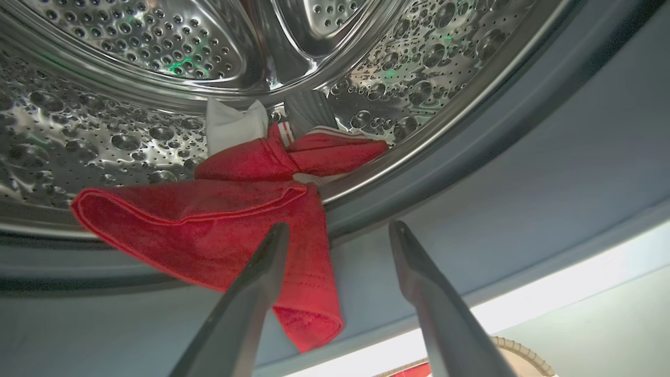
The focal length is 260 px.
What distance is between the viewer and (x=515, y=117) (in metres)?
0.121

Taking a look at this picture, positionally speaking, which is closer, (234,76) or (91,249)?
(91,249)

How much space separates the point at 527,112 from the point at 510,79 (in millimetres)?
20

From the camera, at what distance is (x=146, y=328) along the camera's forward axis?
0.386 ft

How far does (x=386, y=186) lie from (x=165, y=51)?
34.3 cm

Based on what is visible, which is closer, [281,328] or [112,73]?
[281,328]

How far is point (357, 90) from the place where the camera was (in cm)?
34.4

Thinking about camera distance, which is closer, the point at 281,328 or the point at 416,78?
the point at 281,328

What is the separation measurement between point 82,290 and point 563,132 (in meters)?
0.231

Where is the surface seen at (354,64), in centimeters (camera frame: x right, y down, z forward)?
(2.5, -18.9, 35.8)

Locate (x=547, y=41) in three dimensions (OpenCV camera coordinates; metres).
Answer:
(0.094, -0.070, 0.110)

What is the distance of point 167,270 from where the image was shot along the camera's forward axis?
5.01 inches

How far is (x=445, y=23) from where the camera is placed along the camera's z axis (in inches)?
10.62

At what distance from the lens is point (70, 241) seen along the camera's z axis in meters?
0.125

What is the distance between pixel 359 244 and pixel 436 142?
0.076m

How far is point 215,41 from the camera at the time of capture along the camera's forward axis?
322mm

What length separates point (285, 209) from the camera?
158 mm

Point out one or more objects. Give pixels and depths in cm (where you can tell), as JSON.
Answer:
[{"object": "steel drum", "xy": [130, 105], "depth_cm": 30.9}, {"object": "grey rubber ring", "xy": [471, 173]}, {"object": "red garment", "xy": [209, 224], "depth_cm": 14.3}]
